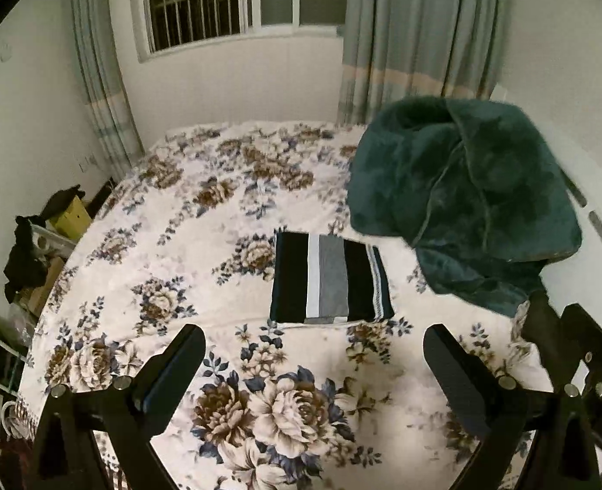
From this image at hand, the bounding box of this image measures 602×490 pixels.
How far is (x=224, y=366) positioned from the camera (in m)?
0.596

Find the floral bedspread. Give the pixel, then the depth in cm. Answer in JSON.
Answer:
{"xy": [207, 222], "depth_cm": 90.9}

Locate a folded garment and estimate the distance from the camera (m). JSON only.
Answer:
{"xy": [330, 281], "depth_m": 0.690}

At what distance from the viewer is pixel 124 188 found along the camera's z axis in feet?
3.713

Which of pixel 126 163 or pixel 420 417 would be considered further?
pixel 126 163

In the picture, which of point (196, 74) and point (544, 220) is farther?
point (196, 74)

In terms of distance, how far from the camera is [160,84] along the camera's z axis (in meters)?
1.585

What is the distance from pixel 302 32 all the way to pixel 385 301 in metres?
1.575

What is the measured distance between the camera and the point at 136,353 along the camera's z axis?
1.909 ft

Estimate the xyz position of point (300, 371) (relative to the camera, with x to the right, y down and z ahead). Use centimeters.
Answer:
(-0.5, 30.7, 60.8)

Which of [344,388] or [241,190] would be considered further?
[241,190]

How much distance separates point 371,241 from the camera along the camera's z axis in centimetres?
86.3

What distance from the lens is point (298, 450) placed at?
0.479m

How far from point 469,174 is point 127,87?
241.9cm

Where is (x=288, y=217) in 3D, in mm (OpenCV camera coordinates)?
(-43, -93, 909)

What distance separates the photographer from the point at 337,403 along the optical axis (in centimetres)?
55.7

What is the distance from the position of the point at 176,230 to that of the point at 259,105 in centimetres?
119.3

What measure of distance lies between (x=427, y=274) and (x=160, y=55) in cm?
216.5

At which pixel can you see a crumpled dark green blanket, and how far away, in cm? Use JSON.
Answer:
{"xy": [463, 205], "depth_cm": 78.7}

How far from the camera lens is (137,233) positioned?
35.15 inches
